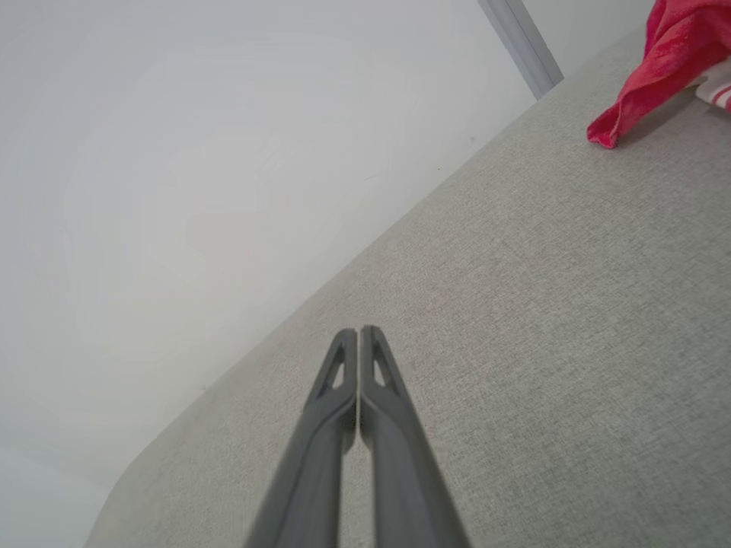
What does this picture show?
A two-fingered gripper points over a grey surface beside a pale wall, with some cloth at the upper right.
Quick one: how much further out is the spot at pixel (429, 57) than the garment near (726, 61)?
about 322 millimetres
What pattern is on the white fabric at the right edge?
Red stripes.
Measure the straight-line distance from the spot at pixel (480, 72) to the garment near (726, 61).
about 386 millimetres
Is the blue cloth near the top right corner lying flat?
The cloth there is red, not blue.
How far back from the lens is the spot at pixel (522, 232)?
about 273 millimetres
